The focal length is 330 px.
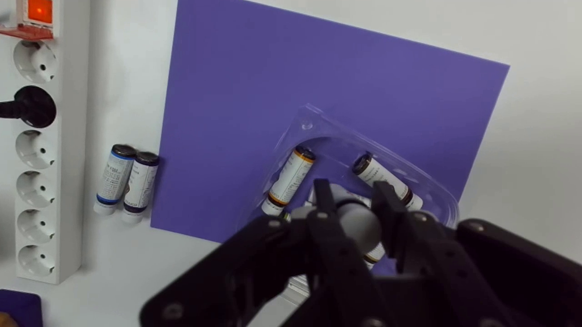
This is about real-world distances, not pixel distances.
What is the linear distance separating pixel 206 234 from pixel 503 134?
0.34 metres

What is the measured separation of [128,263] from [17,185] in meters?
0.14

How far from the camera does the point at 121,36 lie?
32.9 cm

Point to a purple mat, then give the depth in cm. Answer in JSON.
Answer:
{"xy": [255, 81], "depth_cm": 33.5}

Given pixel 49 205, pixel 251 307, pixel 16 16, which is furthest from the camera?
pixel 49 205

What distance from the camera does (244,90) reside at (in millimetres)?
338

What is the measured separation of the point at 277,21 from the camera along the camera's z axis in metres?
0.32

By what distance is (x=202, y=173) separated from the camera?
0.36 meters

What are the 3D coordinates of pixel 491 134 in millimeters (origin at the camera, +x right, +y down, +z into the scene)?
(204, -31, 342)

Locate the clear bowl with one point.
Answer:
(307,123)

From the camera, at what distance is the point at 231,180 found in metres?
0.36

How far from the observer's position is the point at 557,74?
32.5 centimetres

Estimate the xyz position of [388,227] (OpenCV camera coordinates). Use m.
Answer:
(0.042, 0.028, 0.149)

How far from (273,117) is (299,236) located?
0.774 feet

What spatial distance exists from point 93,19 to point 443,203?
403 millimetres

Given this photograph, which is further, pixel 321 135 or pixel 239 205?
pixel 239 205

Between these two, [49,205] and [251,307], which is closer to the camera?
[251,307]

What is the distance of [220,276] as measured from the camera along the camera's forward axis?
0.09 m

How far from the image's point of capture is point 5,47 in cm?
31.1

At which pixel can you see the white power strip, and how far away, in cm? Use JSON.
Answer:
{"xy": [68, 150], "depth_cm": 33.6}
